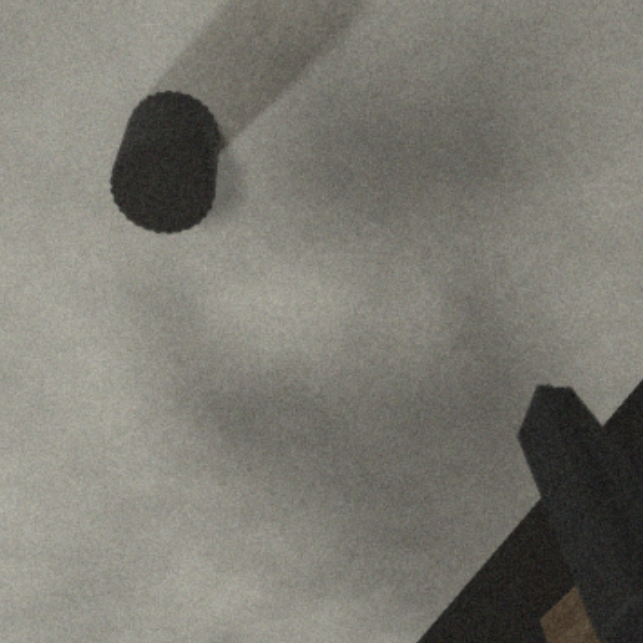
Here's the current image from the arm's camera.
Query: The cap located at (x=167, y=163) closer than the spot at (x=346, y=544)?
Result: yes
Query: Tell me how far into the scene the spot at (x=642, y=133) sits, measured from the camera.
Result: roughly 171 mm
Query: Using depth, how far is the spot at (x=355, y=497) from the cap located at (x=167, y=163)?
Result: roughly 167 mm
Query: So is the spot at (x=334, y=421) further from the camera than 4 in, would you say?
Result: yes
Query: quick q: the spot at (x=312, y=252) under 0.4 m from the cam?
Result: yes
